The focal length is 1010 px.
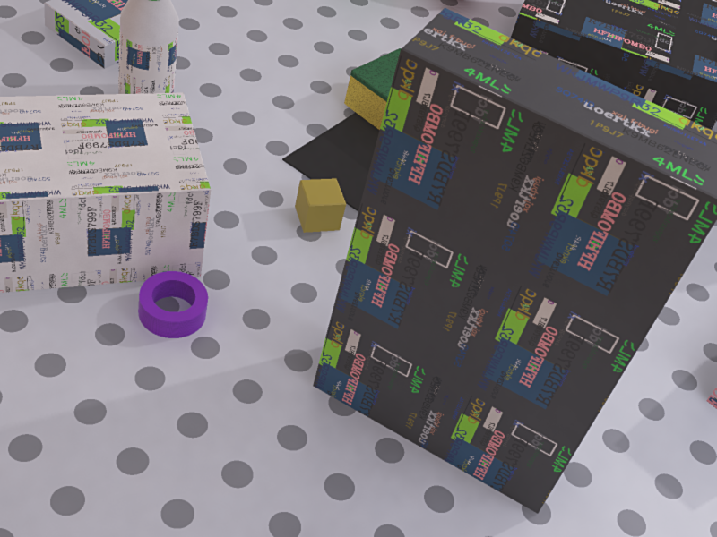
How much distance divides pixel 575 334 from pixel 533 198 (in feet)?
0.30

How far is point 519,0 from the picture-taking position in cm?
119.7

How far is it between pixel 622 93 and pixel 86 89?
0.55 m

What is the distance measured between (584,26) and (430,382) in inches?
20.00

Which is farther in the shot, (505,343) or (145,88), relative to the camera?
(145,88)

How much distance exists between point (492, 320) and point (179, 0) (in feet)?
1.98

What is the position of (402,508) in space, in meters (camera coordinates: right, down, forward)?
(0.030, 0.163, 0.687)

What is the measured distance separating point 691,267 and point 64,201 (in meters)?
0.55

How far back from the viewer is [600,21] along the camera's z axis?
3.415 ft

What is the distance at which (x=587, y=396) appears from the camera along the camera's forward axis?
0.62 m

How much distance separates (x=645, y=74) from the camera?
40.18 inches

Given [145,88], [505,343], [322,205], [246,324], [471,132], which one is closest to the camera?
[471,132]

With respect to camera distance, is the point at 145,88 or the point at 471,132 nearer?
the point at 471,132

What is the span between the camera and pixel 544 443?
65.9 centimetres

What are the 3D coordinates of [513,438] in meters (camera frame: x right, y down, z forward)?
(0.102, 0.113, 0.671)

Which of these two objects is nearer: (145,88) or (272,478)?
(272,478)

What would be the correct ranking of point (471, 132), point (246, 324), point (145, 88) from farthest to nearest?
point (145, 88) > point (246, 324) > point (471, 132)

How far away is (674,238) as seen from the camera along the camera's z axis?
1.713ft

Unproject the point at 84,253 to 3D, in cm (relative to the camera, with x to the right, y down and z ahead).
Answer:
(-20.0, -1.1, 74.3)

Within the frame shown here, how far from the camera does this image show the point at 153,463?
0.67 m

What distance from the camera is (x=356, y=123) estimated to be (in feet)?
3.18

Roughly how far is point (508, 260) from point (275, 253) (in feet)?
0.95

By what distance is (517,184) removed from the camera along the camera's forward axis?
550 mm
